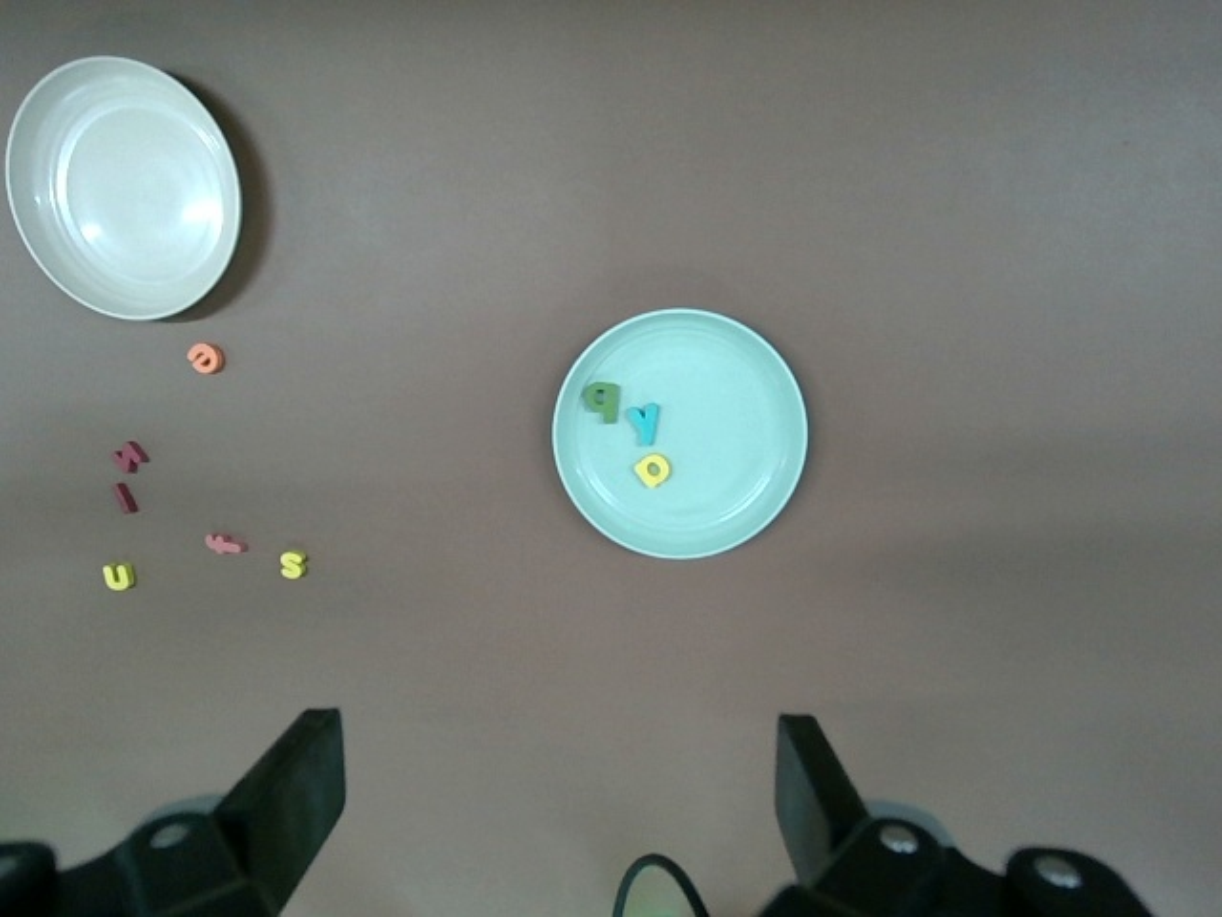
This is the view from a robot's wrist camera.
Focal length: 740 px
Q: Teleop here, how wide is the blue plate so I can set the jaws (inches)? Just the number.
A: 7.8
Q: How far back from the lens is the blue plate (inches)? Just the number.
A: 24.1
